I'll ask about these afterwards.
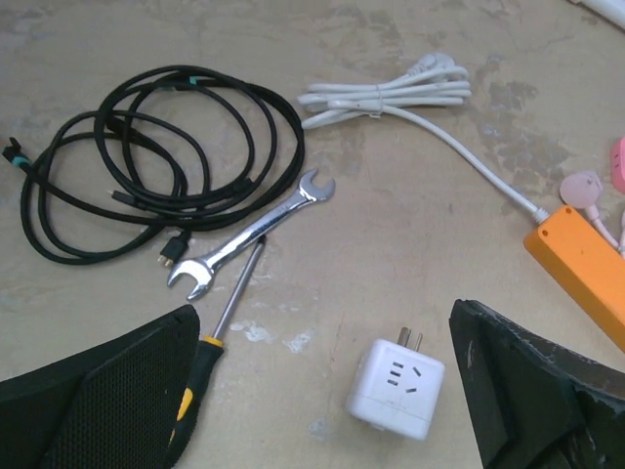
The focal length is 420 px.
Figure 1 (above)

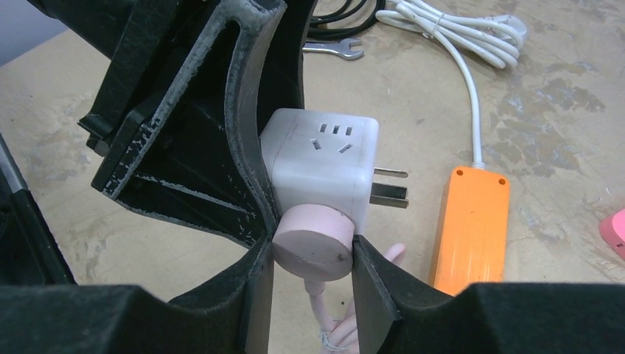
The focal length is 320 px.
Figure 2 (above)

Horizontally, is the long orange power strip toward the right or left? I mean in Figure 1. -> right
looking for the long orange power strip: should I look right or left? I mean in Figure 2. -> right
